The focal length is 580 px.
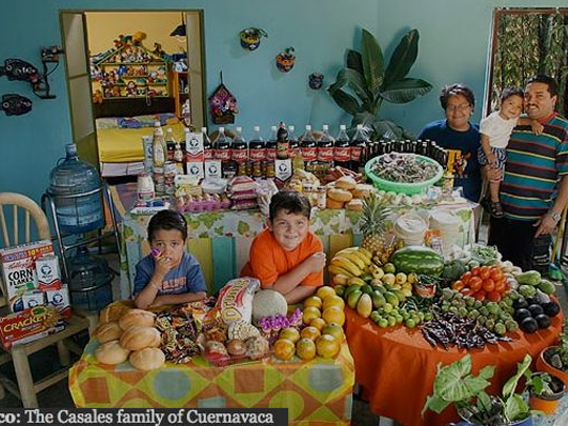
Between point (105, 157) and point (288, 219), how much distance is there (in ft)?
16.7

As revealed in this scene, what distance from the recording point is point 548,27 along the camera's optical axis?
6.66m

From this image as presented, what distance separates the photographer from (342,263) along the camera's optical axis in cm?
341

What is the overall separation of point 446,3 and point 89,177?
4.29 m

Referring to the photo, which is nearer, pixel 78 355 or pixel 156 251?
pixel 156 251

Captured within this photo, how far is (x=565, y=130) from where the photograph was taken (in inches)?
165

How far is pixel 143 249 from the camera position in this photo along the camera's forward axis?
12.6ft

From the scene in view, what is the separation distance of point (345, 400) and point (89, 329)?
1852 mm

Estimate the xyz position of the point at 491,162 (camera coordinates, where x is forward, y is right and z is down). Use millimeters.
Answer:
(4499, 1610, -391)

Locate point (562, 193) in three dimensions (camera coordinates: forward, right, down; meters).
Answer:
(4.24, 2.03, -0.15)

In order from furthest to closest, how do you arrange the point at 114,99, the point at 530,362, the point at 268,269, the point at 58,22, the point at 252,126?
1. the point at 114,99
2. the point at 252,126
3. the point at 58,22
4. the point at 268,269
5. the point at 530,362

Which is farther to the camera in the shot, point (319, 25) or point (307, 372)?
point (319, 25)

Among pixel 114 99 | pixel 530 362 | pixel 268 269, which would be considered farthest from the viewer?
pixel 114 99

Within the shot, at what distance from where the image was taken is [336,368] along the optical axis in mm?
2611

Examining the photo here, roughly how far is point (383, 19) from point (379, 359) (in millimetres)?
4618

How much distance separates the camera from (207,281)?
13.3ft

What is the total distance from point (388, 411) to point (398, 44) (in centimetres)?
458

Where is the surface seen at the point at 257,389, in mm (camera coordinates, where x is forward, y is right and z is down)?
(2635, -121, 796)

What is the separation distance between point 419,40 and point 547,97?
2556 millimetres

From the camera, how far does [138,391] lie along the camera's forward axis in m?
2.60

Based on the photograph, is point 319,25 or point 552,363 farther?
point 319,25

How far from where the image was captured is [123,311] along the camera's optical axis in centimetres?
295

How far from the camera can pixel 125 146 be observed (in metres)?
7.73
